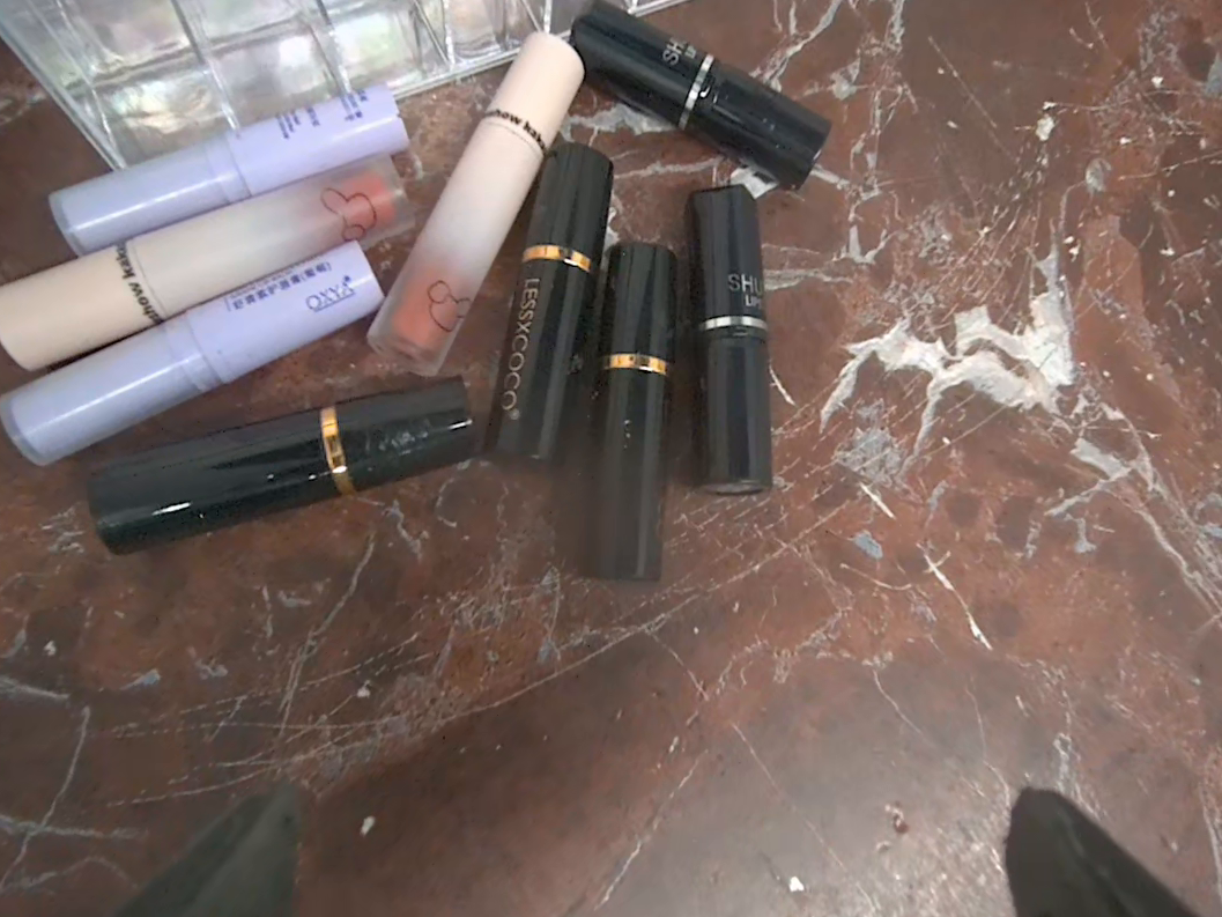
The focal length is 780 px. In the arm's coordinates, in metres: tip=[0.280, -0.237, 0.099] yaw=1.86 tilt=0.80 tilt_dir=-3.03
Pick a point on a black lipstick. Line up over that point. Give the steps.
Black lipstick: pixel (192, 487)
Spot straight below the gripper: (577, 756)
Error right in the picture ≈ -0.084 m
Error up in the picture ≈ 0.053 m
Picture right, in the arm's axes = (cos(yaw), sin(yaw)) = (cos(1.86), sin(1.86)) = (-0.285, 0.958)
Picture up, in the arm's axes = (-sin(yaw), cos(yaw)) = (-0.958, -0.285)
Move = error right · picture right + error up · picture up = -0.084 · (-0.285, 0.958) + 0.053 · (-0.958, -0.285) = (-0.027, -0.096) m
Target = tip + move = (0.280, -0.237) + (-0.027, -0.096) = (0.253, -0.333) m
Length of the move = √((-0.027)² + (-0.096)²) = 0.100 m
Already lined up (within 0.02 m)? 0.100 ≥ 0.02, so no
